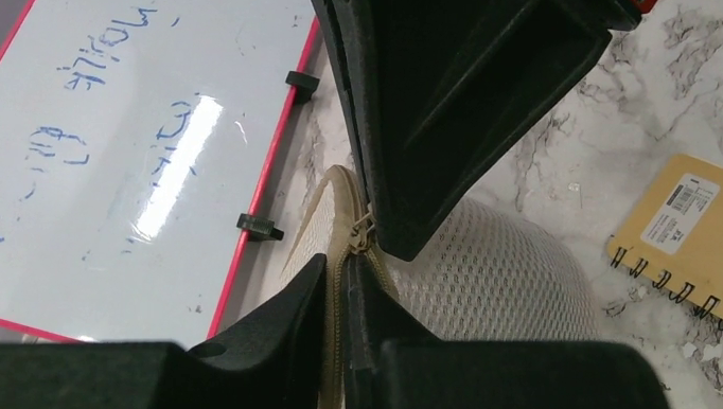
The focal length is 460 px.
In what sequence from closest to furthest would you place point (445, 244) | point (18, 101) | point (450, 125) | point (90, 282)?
point (450, 125), point (445, 244), point (90, 282), point (18, 101)

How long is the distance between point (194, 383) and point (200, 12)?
19.92 inches

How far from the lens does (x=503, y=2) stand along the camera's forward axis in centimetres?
10.8

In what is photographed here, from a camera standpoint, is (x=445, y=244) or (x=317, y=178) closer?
(x=445, y=244)

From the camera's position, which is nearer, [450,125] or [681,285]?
[450,125]

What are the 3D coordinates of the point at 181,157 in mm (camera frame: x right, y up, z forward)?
(-164, 43, 417)

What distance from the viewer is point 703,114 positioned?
29.4 cm

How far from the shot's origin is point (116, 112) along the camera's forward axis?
0.43 m

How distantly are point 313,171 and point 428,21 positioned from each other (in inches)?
12.99

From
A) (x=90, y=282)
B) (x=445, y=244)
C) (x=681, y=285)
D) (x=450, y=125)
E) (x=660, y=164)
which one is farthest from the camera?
(x=90, y=282)

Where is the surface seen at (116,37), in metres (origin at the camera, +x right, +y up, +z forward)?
(-0.246, 0.168, 0.456)

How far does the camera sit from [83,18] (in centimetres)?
46.3

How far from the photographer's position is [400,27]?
10.9 cm

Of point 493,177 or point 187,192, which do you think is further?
point 187,192

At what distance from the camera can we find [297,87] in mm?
437

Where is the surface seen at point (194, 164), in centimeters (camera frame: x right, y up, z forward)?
(-15.2, 3.6, 41.6)

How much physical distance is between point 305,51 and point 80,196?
0.813ft

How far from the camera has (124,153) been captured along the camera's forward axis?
0.42 metres

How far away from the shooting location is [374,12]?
0.10 m

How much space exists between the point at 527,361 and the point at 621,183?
0.31m

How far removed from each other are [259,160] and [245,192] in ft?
0.11

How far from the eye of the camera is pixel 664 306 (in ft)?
0.88

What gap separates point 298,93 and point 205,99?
89mm
